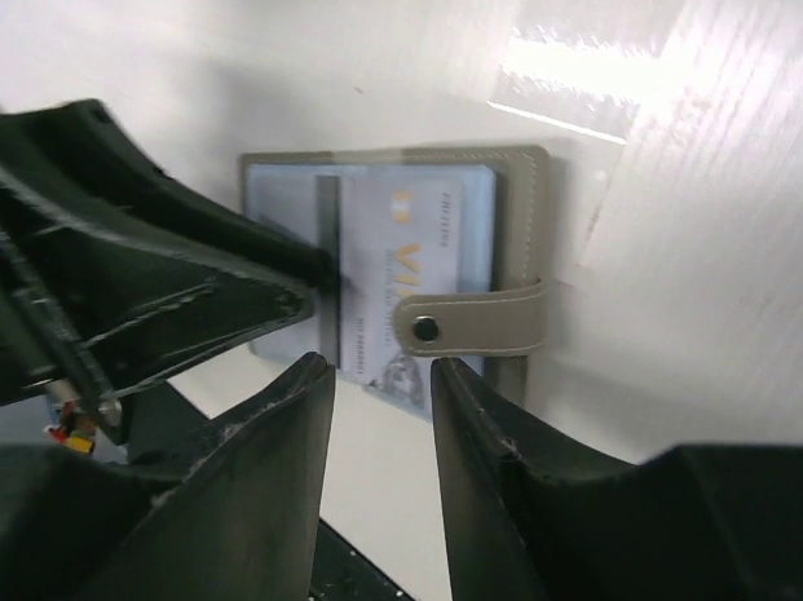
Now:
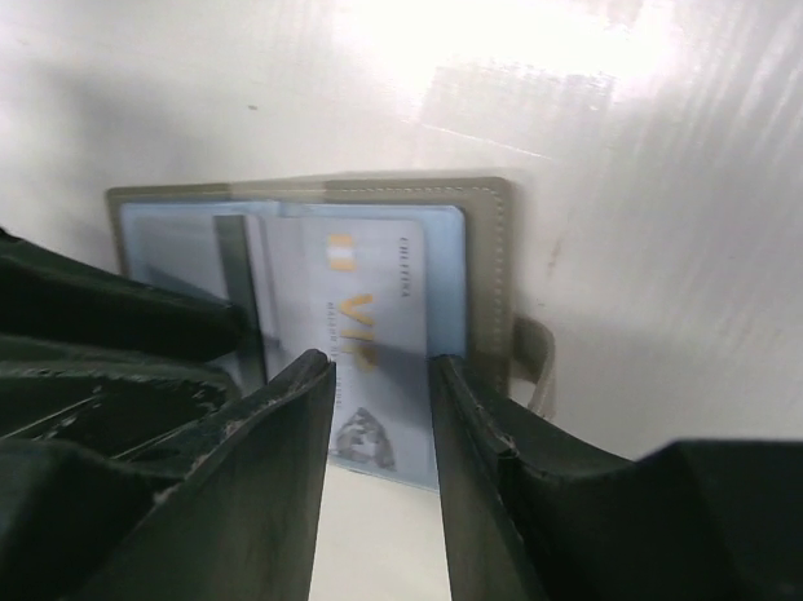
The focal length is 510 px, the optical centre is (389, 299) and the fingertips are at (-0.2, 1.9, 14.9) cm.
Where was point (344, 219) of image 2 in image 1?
[406, 178]
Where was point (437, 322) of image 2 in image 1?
[467, 269]
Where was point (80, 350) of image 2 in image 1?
[202, 246]
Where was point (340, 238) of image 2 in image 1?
[401, 194]
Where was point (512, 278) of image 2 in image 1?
[546, 237]
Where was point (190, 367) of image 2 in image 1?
[279, 275]
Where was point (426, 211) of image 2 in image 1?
[466, 171]
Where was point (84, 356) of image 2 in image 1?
[204, 250]
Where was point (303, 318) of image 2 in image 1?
[369, 263]
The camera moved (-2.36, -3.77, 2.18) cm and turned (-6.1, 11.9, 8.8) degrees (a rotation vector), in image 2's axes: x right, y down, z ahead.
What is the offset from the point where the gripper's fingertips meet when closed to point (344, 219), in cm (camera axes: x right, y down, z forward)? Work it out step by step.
In image 1: (406, 178)
Lens distortion: small
Without the rotation = (406, 178) rotated by (6.1, -11.9, -8.8) degrees = (274, 123)
Disparity in y = 123 - 219 = -96 px
Pixels from centre = 123 - 299 = -176 px
Depth = (focal length × move down - pixels from centre × move ahead) / disparity = (510 × (-3.77) - (-176) × 2.18) / (-96) = (-1922.7 - (-383.68)) / (-96) = -1539.02 / (-96) = 16.0 cm
Right of the camera = (x - centre x) × depth / focal length = (344 - 389) × 16.0 / 510 = -1.4 cm
Down from the camera = (y - centre y) × depth / focal length = (219 - 299) × 16.0 / 510 = -2.5 cm
From the fingertips = (right, down, depth) - fingertips = (-1.4, -2.5, 16.0) - (-0.2, 1.9, 14.9) = (-1.2, -4.4, 1.1) cm
Between the fingers? no
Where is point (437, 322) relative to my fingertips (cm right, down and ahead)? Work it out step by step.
In image 1: (467, 269)
Lens distortion: small
Without the rotation = (467, 269) rotated by (6.1, -11.9, -8.8) degrees = (351, 211)
Disparity in y = 211 - 322 = -111 px
Pixels from centre = 211 - 299 = -88 px
Depth = (focal length × move down - pixels from centre × move ahead) / disparity = (510 × (-3.77) - (-88) × 2.18) / (-111) = (-1922.7 - (-191.84)) / (-111) = -1730.86 / (-111) = 15.6 cm
Right of the camera = (x - centre x) × depth / focal length = (437 - 389) × 15.6 / 510 = 1.5 cm
Down from the camera = (y - centre y) × depth / focal length = (322 - 299) × 15.6 / 510 = 0.7 cm
From the fingertips = (right, down, depth) - fingertips = (1.5, 0.7, 15.6) - (-0.2, 1.9, 14.9) = (1.7, -1.2, 0.7) cm
Between the fingers? maybe
